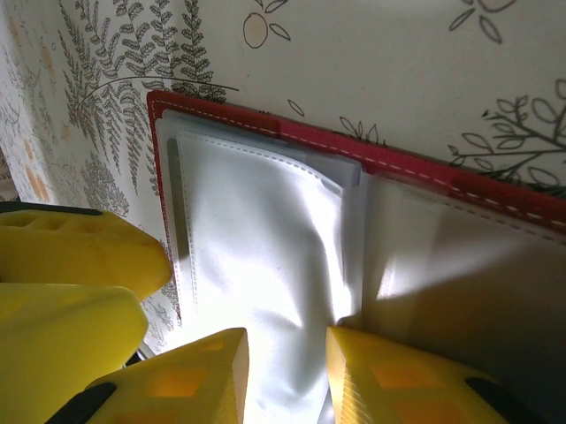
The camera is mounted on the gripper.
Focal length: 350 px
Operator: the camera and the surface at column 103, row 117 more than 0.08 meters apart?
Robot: Yes.
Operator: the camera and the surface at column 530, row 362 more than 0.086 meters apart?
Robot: No.
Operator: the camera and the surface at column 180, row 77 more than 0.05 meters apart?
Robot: Yes.
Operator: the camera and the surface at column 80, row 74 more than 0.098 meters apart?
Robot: Yes.
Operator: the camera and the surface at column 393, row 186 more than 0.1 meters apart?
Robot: No.
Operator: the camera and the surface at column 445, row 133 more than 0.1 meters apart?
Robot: No.
